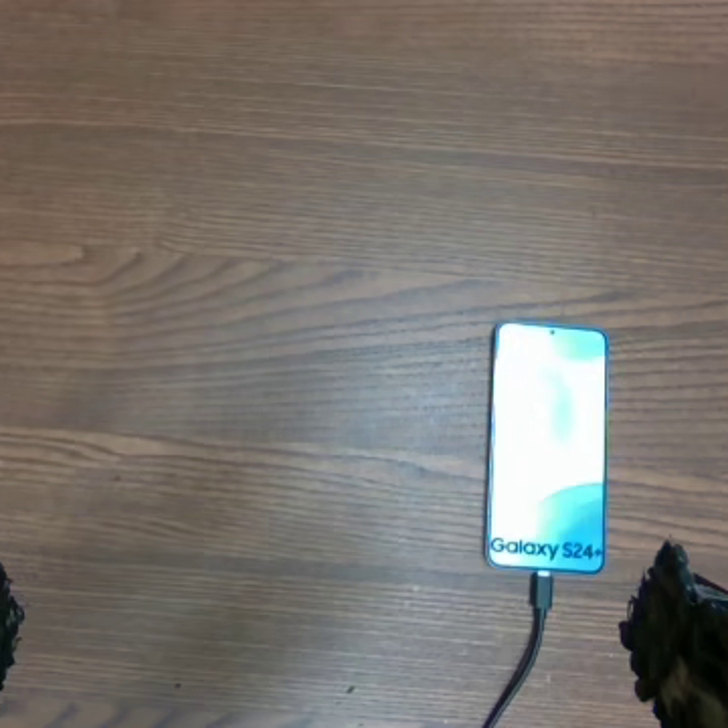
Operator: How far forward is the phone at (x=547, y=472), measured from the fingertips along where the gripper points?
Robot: 0.277 m.
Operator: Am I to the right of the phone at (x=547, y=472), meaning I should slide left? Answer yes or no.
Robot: No.
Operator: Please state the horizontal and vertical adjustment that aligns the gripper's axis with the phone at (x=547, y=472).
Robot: 0.135 m right; 0.174 m down.
